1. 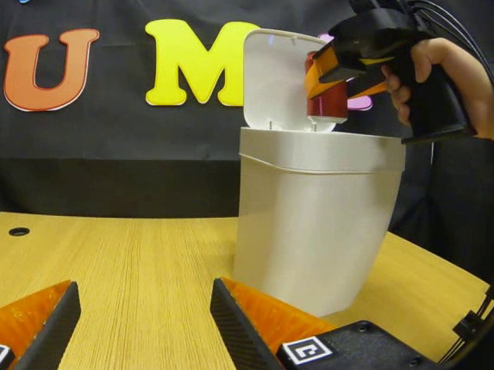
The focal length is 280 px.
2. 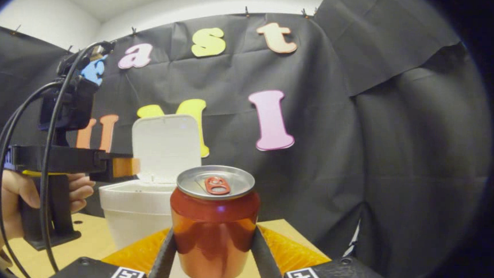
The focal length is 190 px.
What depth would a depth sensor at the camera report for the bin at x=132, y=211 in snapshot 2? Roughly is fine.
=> 252 mm
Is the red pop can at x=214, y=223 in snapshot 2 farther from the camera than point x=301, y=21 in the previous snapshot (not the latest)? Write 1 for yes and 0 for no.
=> 0
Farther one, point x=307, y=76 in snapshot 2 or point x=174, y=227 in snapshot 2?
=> Point x=307, y=76 in snapshot 2
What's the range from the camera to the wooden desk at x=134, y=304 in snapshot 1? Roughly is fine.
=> 326 mm
